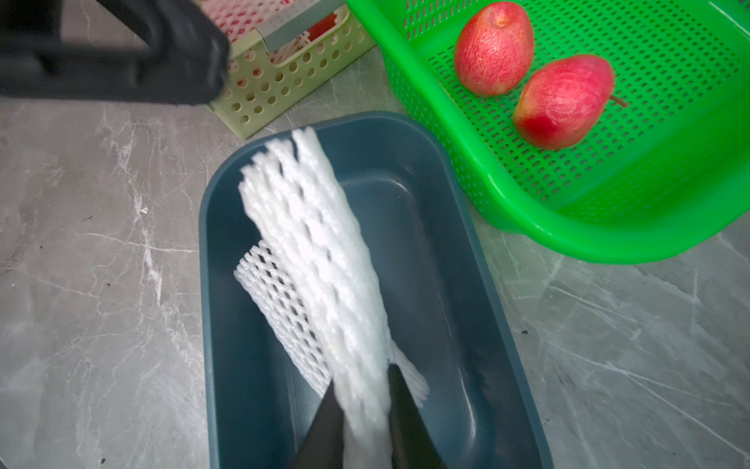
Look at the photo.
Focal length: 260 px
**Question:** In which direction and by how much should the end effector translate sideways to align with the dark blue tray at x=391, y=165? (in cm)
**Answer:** Right: 1.9 cm.

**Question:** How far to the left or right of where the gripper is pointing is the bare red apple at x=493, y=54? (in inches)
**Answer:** Right: 3.8 in.

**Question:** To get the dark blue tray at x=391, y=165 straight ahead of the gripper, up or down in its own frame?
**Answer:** Up.

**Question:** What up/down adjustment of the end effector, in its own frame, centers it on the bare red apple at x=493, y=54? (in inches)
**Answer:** Up: 4.3 in.

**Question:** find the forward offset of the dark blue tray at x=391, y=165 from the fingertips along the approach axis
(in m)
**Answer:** About 0.161 m.

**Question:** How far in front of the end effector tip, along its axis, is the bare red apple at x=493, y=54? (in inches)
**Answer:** About 7.1 in.

